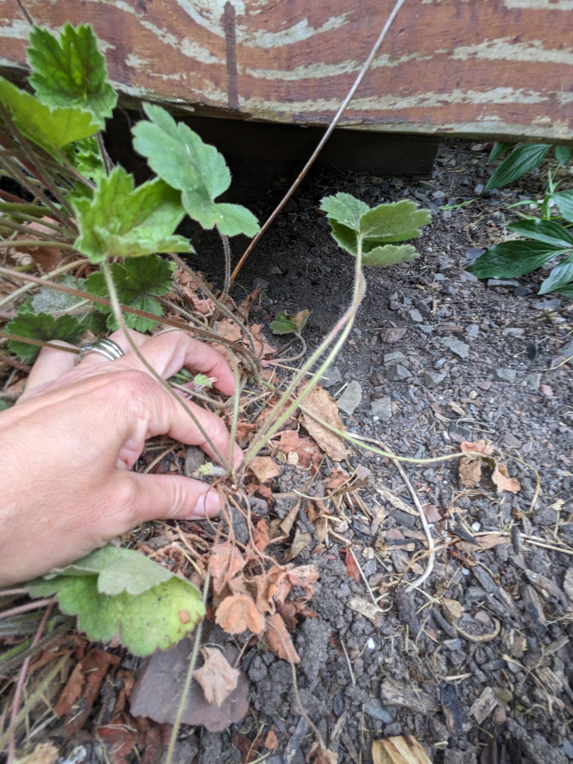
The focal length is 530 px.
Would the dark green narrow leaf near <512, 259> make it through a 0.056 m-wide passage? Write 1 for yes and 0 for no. 1
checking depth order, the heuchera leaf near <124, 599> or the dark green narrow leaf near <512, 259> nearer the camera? Going with the heuchera leaf.
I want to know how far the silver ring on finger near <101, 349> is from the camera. I'd estimate 29 cm.
